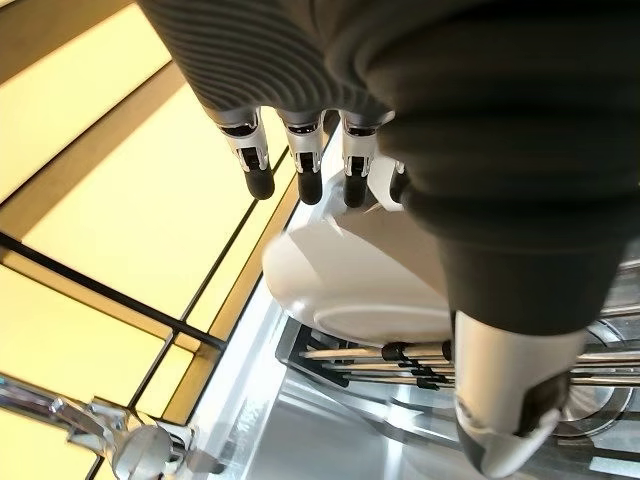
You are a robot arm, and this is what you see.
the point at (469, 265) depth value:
6.6 cm.
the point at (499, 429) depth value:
8.3 cm.
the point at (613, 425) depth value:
32.6 cm.
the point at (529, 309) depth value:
6.4 cm.
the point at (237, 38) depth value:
6.8 cm.
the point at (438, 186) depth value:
6.2 cm.
